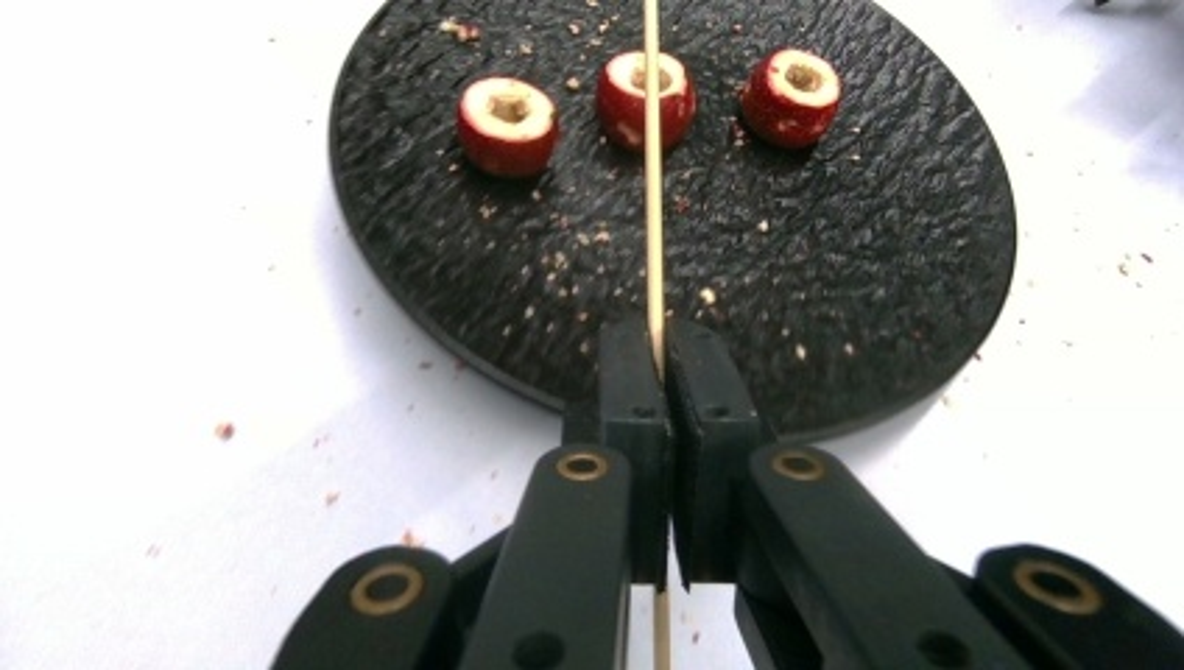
[request] If a pan meant to centre the black plate at (844, 241) went the wrong way, which edge of the view would the black plate at (844, 241) drift toward, left or right?
Options: left | right
[reply] right
[request] Which direction of camera yaw, left or right, would bring the black plate at (844, 241) closer to the middle of the image?
Options: left | right
[reply] right
